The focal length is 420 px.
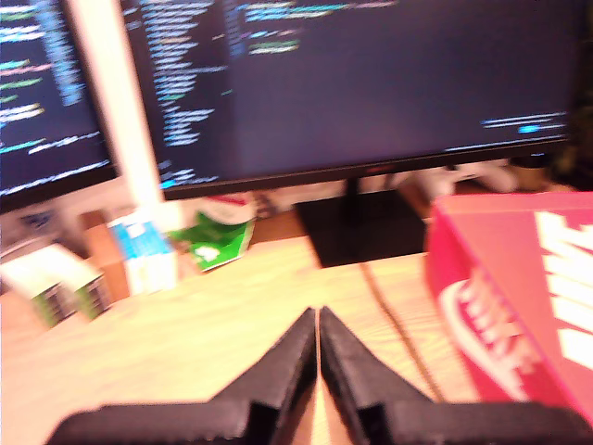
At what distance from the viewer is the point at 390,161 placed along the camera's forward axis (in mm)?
542

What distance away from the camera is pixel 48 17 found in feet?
1.435

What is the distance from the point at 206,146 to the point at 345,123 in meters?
0.168

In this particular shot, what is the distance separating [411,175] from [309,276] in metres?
0.303

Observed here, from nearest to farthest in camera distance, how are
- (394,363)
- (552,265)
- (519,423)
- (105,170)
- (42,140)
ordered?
(519,423) < (552,265) < (394,363) < (42,140) < (105,170)

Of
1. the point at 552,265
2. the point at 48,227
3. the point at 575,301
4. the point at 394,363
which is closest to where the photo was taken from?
the point at 575,301

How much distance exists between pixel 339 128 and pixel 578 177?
1.537 ft

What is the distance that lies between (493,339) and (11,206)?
50.5cm

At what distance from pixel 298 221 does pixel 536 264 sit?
373 millimetres

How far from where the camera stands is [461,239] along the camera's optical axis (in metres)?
0.410

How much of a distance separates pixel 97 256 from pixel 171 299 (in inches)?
4.01

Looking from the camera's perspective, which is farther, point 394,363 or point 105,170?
point 105,170

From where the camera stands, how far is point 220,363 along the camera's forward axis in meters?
0.430

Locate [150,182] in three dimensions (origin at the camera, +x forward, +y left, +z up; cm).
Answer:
(60.8, 22.6, 7.1)

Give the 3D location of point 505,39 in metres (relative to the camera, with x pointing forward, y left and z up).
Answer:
(0.505, -0.238, 0.230)

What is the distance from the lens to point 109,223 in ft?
1.892

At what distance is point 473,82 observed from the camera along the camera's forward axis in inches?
20.46

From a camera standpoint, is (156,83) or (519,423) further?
(156,83)

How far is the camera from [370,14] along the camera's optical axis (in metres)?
0.464

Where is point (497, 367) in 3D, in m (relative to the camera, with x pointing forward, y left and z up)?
(0.346, -0.156, -0.112)

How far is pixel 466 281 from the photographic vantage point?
410 millimetres

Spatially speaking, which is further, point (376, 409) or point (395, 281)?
point (395, 281)

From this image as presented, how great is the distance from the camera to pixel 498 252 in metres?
0.386
